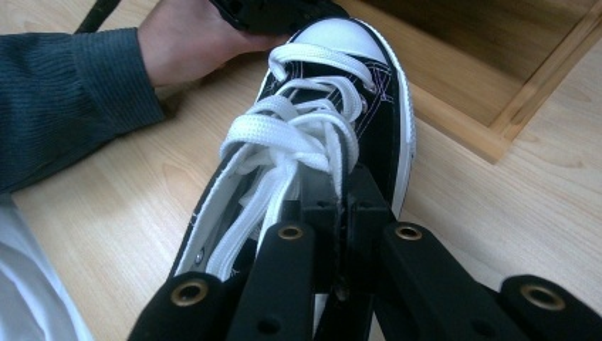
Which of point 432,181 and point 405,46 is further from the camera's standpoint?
point 405,46

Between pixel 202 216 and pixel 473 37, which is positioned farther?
pixel 473 37

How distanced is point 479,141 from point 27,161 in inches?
14.40

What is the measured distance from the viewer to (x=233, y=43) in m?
0.25

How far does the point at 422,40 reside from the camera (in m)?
0.30

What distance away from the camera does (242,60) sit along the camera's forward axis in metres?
0.33

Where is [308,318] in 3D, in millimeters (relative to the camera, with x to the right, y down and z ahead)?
(2, 24, 51)

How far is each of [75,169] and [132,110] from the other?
10.6 cm

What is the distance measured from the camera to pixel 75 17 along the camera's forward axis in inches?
15.63

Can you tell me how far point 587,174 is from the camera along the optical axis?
23.0 cm

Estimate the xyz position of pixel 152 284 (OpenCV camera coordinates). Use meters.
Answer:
(-0.118, 0.091, 0.247)

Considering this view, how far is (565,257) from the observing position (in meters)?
0.21

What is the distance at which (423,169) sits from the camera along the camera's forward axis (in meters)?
0.25

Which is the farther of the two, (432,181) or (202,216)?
(432,181)

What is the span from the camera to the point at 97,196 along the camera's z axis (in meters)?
0.29

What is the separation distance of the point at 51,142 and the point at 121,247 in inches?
4.04

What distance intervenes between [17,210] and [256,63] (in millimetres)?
288

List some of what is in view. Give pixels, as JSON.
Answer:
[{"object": "laces", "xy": [298, 134]}]
